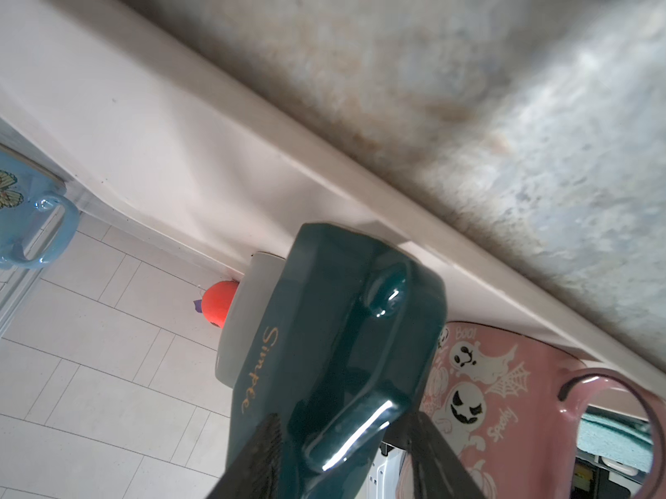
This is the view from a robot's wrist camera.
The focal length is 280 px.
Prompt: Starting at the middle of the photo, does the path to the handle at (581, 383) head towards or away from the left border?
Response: Away from

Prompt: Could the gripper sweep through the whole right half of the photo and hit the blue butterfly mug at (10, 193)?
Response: No

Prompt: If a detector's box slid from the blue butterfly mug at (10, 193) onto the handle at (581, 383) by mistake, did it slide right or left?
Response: Right

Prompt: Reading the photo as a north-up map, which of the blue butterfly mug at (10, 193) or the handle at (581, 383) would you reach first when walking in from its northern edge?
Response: The blue butterfly mug

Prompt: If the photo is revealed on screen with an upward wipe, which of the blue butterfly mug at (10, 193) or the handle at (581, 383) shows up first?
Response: The handle

